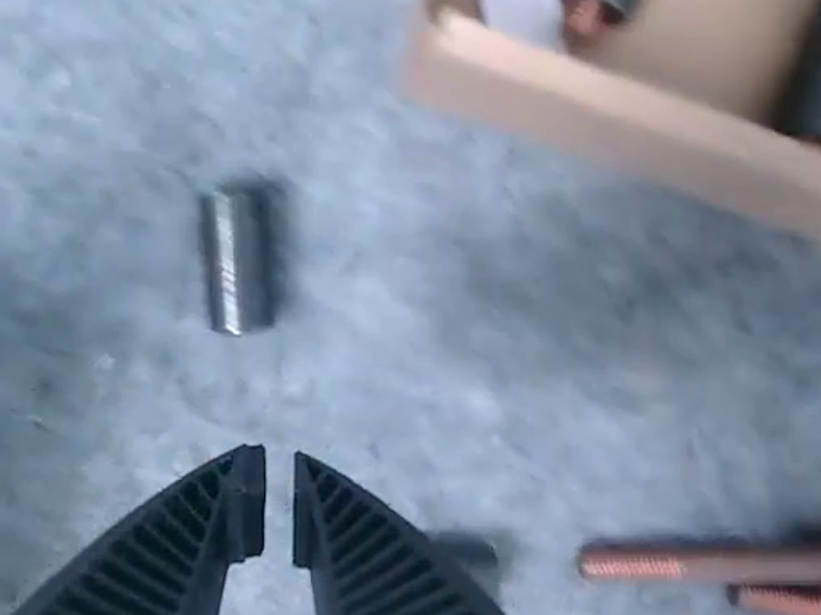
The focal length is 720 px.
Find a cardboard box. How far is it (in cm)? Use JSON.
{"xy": [667, 102], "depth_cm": 12.1}
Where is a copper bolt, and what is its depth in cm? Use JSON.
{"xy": [791, 604], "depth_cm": 20.6}
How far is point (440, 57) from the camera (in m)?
0.131
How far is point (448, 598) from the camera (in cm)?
9.4
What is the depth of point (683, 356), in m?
0.198
